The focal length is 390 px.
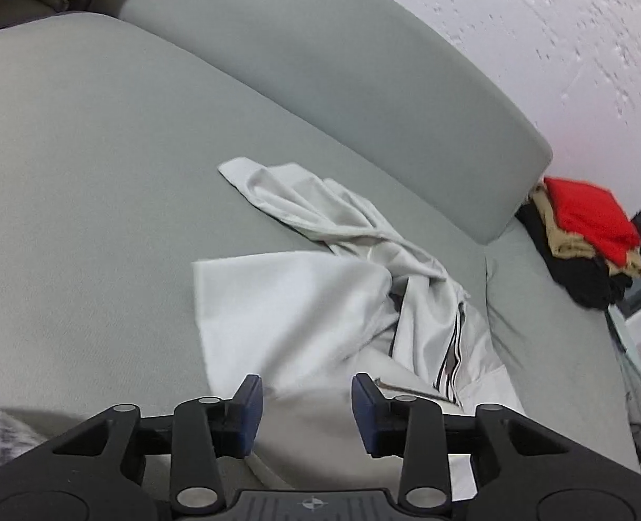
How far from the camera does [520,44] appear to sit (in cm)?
61.1

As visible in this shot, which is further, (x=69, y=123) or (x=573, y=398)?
(x=573, y=398)

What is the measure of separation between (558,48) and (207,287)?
79.7 centimetres

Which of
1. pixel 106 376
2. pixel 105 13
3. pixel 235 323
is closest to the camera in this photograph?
pixel 106 376

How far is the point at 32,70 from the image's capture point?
0.956 ft

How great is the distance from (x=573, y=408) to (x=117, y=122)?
627 mm

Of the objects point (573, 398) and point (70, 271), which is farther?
point (573, 398)

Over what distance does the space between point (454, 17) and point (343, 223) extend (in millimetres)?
528

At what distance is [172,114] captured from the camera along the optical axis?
373 mm

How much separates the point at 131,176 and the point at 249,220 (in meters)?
0.109

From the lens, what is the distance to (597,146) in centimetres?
69.1

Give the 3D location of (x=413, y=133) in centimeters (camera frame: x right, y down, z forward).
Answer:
(15.6, -21.3, 61.4)

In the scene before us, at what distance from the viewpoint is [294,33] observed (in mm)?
546

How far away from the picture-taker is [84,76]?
333mm

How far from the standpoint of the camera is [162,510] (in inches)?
2.08

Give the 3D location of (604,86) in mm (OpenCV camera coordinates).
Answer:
(610, -383, 605)

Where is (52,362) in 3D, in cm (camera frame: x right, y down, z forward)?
(-13.3, 4.9, 15.5)

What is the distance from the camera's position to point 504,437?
7.5 cm

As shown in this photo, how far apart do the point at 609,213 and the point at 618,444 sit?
0.444m

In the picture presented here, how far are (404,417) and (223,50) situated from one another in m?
0.617

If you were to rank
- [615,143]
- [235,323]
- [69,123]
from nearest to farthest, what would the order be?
[235,323] → [69,123] → [615,143]

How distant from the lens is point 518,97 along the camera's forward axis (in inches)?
26.79
